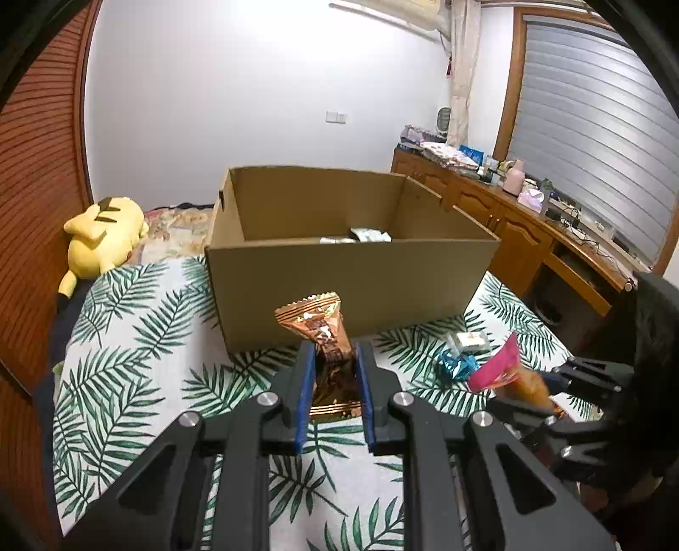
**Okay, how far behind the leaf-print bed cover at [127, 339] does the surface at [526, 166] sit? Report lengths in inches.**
From the camera, the surface at [526, 166] is more distant than the leaf-print bed cover at [127, 339] by 45.8 in.

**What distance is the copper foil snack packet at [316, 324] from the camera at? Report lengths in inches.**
Relative to the camera, the copper foil snack packet at [316, 324] sits at a depth of 5.3 in.

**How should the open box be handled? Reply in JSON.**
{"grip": "hold a side wall gently", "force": "light", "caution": "keep it upright so the contents stay inside"}

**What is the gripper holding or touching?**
A shiny copper-coloured foil packet is between its jaws.

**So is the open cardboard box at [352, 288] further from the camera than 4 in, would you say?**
Yes

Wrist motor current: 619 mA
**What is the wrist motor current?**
619 mA

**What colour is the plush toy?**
Mostly yellow

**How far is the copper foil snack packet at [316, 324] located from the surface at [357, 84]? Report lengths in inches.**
As the crow flies, the copper foil snack packet at [316, 324] to the surface at [357, 84] is 84.1 in.

